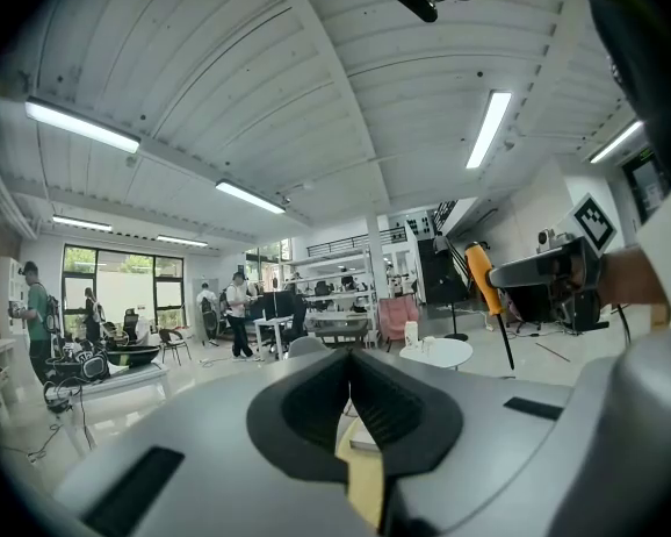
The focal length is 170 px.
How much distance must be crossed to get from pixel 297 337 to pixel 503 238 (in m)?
5.790

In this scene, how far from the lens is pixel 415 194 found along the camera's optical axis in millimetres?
3217

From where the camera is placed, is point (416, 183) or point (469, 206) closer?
point (416, 183)

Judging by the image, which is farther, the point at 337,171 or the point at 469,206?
the point at 469,206

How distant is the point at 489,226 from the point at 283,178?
579.3cm

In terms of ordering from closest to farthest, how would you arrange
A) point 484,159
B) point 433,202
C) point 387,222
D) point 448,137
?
point 448,137 → point 484,159 → point 433,202 → point 387,222

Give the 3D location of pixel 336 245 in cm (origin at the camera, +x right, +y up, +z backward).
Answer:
(1.7, 73.9, -569.7)

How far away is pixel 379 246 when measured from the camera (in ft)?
11.658

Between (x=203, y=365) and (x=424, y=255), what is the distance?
611.3cm

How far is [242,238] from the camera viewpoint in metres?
4.497

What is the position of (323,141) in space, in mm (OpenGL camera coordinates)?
(-165, 1516, -1816)

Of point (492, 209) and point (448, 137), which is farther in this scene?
point (492, 209)

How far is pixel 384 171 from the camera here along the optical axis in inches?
98.27

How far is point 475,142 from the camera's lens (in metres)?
1.295

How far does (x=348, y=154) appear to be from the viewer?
2.071 metres

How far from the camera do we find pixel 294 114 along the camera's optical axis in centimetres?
139.6

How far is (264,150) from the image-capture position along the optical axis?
1.834 meters

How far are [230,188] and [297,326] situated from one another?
7.655ft

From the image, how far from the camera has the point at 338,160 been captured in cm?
220.4

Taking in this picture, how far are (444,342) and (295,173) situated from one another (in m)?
2.741

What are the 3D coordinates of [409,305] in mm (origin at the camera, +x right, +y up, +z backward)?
(1382, -702, -3123)

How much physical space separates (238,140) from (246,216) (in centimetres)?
216.8

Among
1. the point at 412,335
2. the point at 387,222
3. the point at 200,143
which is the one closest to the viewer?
the point at 412,335
